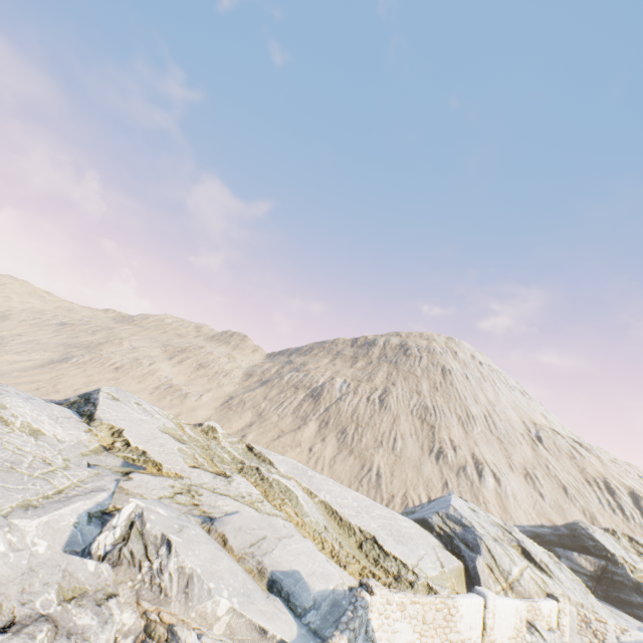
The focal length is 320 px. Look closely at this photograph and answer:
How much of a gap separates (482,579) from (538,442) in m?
55.1

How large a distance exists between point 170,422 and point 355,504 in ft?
35.0

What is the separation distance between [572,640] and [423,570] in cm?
815

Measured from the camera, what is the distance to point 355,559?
14359mm

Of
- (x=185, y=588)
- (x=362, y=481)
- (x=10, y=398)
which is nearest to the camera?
(x=185, y=588)

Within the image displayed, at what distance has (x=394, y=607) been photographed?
10.4 metres

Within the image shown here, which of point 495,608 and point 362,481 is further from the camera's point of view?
point 362,481

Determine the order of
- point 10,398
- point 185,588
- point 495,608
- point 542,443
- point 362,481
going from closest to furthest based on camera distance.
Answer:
point 185,588, point 10,398, point 495,608, point 362,481, point 542,443

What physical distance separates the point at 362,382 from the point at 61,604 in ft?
225

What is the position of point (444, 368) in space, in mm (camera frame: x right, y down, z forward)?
(29572, 11225, 77250)

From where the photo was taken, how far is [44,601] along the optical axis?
522cm

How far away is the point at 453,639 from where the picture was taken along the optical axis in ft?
38.2

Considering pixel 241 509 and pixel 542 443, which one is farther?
pixel 542 443

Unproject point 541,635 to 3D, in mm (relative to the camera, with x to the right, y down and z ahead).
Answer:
(9527, 13626, 13953)

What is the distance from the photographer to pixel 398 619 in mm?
10445

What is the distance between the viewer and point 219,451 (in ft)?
54.1

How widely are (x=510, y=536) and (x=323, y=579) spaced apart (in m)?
18.6

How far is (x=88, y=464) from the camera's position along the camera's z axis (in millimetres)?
11133

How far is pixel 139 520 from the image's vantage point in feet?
23.8

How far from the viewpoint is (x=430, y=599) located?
11.4 meters

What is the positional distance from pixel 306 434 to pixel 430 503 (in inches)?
1233

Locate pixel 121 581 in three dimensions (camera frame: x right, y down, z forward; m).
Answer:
(-4.07, 5.28, 6.53)

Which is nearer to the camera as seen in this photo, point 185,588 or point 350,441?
point 185,588
